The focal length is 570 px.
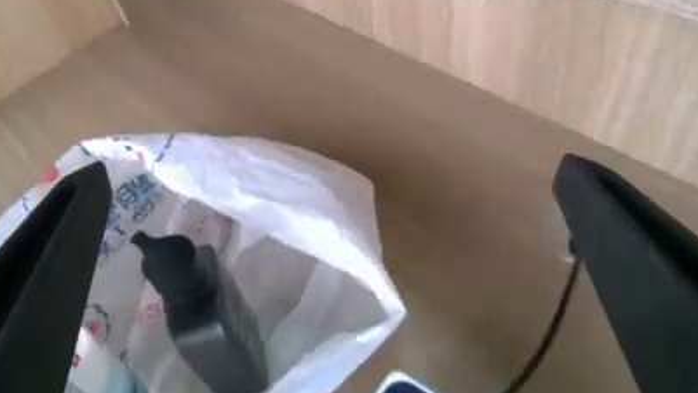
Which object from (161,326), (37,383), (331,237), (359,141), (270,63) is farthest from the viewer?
(270,63)

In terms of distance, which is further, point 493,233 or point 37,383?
point 493,233

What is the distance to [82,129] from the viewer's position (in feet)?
1.998

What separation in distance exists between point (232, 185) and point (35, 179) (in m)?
0.298

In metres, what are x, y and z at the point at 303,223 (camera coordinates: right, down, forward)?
(-0.030, 0.017, 0.366)

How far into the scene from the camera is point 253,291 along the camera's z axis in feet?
1.442

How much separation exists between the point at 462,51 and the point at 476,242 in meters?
0.187

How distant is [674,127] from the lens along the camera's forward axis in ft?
1.408

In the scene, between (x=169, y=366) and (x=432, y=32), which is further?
(x=432, y=32)

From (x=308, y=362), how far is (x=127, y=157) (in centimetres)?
23.3

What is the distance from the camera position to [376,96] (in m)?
0.583

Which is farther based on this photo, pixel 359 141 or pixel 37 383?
pixel 359 141

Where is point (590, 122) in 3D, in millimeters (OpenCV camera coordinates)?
(192, -59, 480)

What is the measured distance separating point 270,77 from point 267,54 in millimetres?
43

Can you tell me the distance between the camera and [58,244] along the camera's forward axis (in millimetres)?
87

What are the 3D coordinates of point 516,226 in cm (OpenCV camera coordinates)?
(12.9, 2.4, 46.1)

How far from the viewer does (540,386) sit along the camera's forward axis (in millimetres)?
376

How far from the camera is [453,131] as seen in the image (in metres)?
0.538

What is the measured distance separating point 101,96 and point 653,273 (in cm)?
65.9

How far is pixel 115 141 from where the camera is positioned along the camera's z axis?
0.442m

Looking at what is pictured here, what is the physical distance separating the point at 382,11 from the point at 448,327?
1.079ft

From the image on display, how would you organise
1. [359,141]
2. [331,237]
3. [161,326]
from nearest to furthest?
[331,237] < [161,326] < [359,141]

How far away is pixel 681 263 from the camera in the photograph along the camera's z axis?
9.3cm
